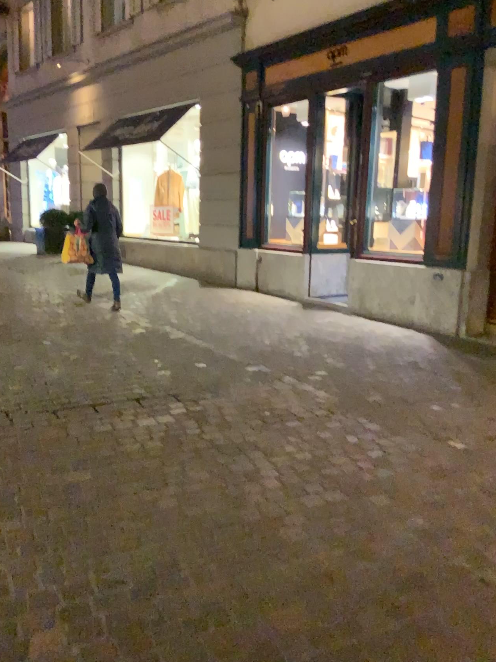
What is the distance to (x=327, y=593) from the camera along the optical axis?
2.14m

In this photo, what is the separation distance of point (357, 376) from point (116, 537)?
2.87 meters

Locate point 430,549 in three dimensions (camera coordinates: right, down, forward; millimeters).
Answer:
(716, 857, 2458)

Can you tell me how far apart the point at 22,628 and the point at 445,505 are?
6.03 ft

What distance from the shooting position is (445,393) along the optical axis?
178 inches

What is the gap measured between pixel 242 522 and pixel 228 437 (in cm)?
94

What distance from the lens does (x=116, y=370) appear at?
4.69 m

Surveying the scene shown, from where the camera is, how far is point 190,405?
13.1 ft

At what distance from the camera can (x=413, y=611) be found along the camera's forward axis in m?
2.07

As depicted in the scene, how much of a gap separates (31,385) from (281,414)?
176 cm

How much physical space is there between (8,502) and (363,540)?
151 cm

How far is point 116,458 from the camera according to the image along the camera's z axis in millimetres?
3160

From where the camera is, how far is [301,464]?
10.5 ft

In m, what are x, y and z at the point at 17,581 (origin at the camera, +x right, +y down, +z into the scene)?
(-0.79, 0.85, 2.13)

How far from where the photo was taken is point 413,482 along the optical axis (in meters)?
3.06

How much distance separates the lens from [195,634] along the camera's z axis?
1.91 metres

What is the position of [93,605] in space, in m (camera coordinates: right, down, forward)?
(-0.50, 0.89, 2.02)
